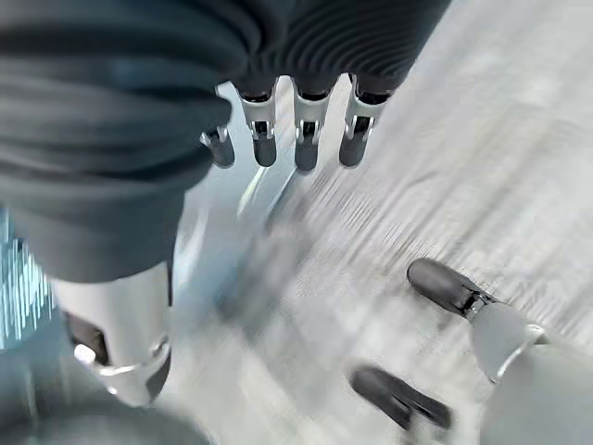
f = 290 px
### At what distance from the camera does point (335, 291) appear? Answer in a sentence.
Seen from the camera, point (335, 291) lies at a depth of 594 mm.

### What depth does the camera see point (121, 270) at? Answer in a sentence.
From the viewpoint of this photo, point (121, 270) is 56 mm away.

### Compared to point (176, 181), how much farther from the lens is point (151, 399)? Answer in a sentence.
Behind point (176, 181), at a greater camera distance, sits point (151, 399), by 27 mm.

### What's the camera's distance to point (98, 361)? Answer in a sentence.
The distance from the camera to point (98, 361) is 63 mm.

